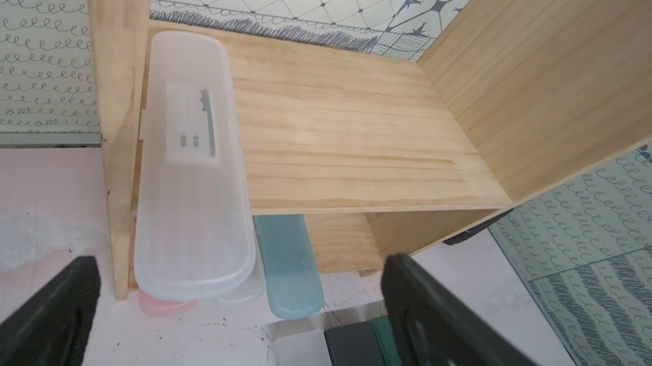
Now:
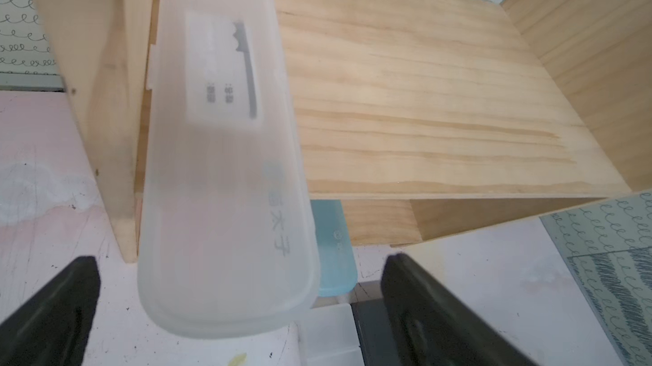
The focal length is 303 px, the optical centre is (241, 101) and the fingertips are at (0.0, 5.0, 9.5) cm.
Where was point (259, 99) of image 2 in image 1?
[217, 143]
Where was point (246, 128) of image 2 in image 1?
[208, 163]
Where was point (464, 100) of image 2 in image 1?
[379, 137]
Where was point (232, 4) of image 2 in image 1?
[199, 76]
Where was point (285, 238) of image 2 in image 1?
[231, 232]
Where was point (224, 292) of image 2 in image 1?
[189, 267]
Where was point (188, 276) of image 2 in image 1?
[165, 258]
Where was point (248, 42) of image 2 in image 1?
[210, 103]
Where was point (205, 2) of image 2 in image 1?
[180, 76]
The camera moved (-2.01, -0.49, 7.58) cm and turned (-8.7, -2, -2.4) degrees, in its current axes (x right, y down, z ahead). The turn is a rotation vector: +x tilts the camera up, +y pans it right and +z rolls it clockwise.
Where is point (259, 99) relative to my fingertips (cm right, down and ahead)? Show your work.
Match in image 1: (217, 143)
Lens distortion: small
With the camera's turn undone = (217, 143) rotated by (8.7, 2, 2.4) degrees = (227, 96)
Parallax in x = 227 − 259 = -32 px
Pixels from centre = 227 − 241 = -14 px
Depth = (focal length × move right − pixels from centre × move ahead) / parallax = (303 × (-2.01) − (-14) × 7.58) / (-32) = (-609.03 − (-106.12)) / (-32) = -502.91 / (-32) = 15.7 cm
Right of the camera = (x − centre x) × depth / focal length = (259 − 241) × 15.7 / 303 = 0.9 cm
Down from the camera = (y − centre y) × depth / focal length = (99 − 101) × 15.7 / 303 = -0.1 cm
Offset = (right, down, depth) − fingertips = (0.9, -0.1, 15.7) − (0.0, 5.0, 9.5) = (0.9, -5.1, 6.2) cm
Between the fingers? no
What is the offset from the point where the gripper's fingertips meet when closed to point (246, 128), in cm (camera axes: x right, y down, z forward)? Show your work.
Match in image 1: (208, 163)
Lens distortion: small
With the camera's turn undone = (208, 163) rotated by (8.7, 2, 2.4) degrees = (218, 115)
Parallax in x = 218 − 246 = -28 px
Pixels from centre = 218 − 241 = -23 px
Depth = (focal length × move right − pixels from centre × move ahead) / parallax = (303 × (-2.01) − (-23) × 7.58) / (-28) = (-609.03 − (-174.34)) / (-28) = -434.69 / (-28) = 15.5 cm
Right of the camera = (x − centre x) × depth / focal length = (246 − 241) × 15.5 / 303 = 0.3 cm
Down from the camera = (y − centre y) × depth / focal length = (128 − 101) × 15.5 / 303 = 1.4 cm
Offset = (right, down, depth) − fingertips = (0.3, 1.4, 15.5) − (0.0, 5.0, 9.5) = (0.3, -3.6, 6.0) cm
Between the fingers? no
